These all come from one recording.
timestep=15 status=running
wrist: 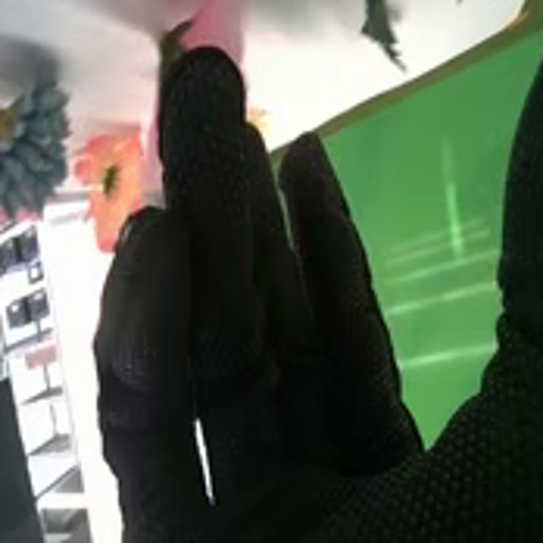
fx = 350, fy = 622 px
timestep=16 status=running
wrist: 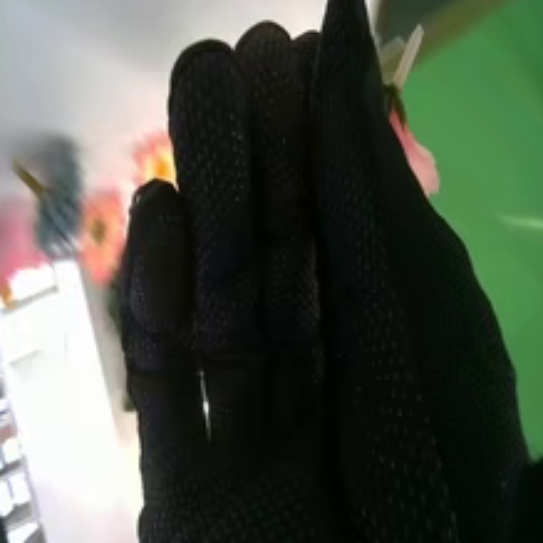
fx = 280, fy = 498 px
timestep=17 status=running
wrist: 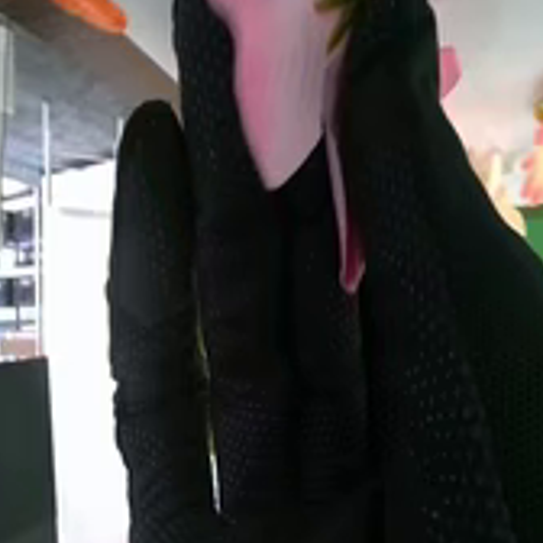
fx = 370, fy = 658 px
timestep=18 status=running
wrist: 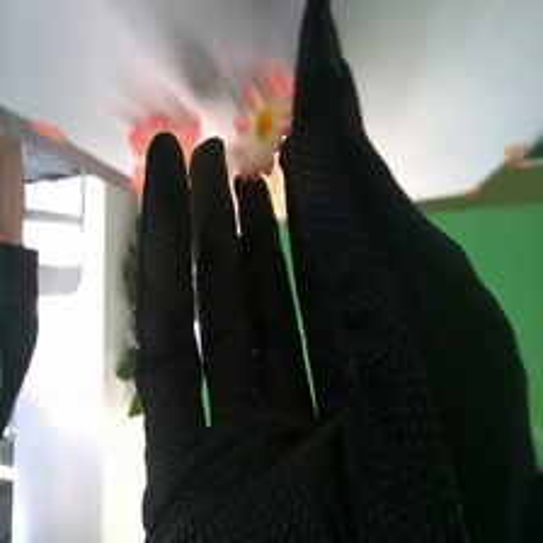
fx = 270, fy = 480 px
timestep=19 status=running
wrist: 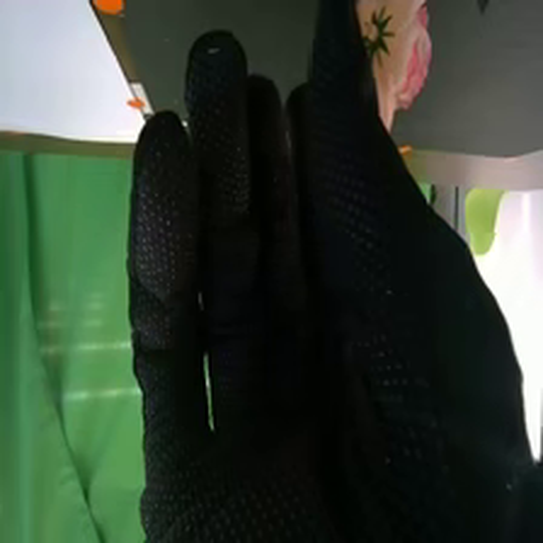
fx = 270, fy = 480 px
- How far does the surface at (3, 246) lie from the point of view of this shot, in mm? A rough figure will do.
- 999 millimetres
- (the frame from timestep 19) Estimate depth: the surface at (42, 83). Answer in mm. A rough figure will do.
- 198 millimetres
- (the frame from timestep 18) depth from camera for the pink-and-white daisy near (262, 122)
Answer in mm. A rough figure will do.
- 135 millimetres
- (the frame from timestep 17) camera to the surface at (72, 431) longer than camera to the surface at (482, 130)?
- yes
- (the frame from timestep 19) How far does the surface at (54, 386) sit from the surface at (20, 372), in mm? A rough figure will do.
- 110 millimetres
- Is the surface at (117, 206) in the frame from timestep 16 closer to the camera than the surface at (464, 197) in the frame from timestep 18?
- yes
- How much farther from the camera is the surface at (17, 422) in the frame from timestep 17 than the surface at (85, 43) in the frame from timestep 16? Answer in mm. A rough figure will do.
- 515 millimetres
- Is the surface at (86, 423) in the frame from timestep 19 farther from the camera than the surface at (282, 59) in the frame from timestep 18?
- yes
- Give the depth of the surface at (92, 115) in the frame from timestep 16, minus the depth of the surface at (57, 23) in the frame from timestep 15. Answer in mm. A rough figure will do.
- 27 millimetres
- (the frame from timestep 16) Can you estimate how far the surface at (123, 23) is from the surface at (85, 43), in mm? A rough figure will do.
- 14 millimetres
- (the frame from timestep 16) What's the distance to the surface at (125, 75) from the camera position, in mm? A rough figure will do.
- 125 millimetres
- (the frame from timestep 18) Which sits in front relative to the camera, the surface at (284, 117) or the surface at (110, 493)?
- the surface at (284, 117)
